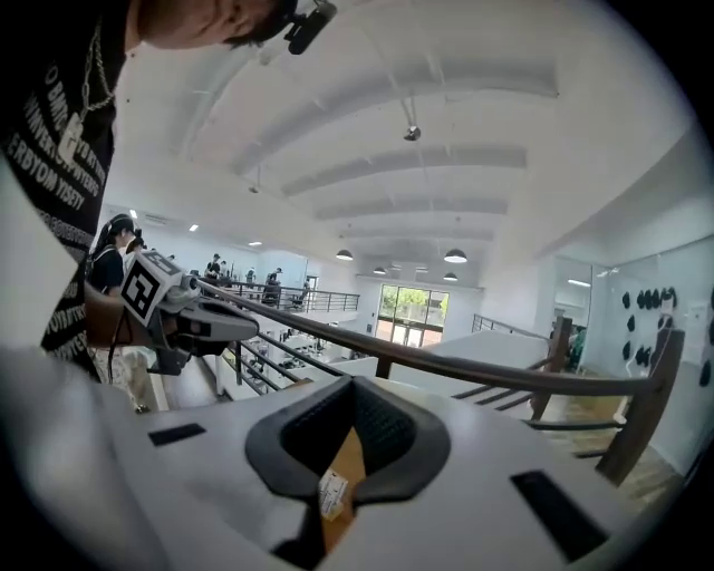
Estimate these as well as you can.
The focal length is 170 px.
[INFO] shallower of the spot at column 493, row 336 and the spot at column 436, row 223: The spot at column 493, row 336
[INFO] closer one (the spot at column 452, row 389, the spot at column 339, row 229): The spot at column 452, row 389
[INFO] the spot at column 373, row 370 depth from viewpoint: 7.6 ft
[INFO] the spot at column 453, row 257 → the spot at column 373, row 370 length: 9.5 ft
